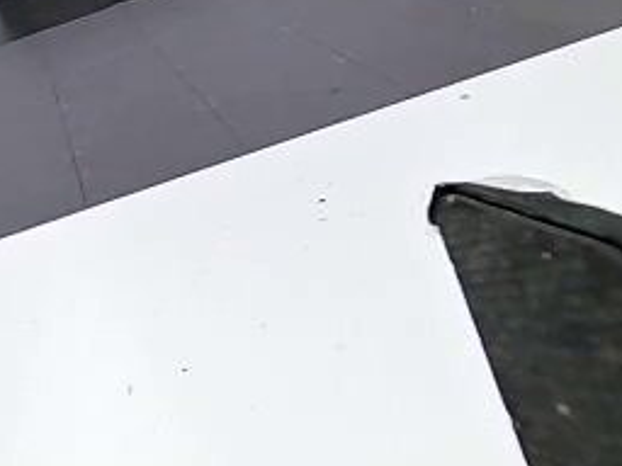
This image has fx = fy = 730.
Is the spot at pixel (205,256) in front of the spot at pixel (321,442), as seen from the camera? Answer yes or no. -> no
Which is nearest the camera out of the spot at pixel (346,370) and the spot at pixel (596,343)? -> the spot at pixel (596,343)
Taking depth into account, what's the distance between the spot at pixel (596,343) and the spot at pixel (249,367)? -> about 26.6 cm
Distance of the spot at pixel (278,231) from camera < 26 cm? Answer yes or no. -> no
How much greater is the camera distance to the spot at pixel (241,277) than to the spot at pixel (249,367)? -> about 6.4 cm
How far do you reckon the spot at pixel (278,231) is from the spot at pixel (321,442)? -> about 16.3 cm
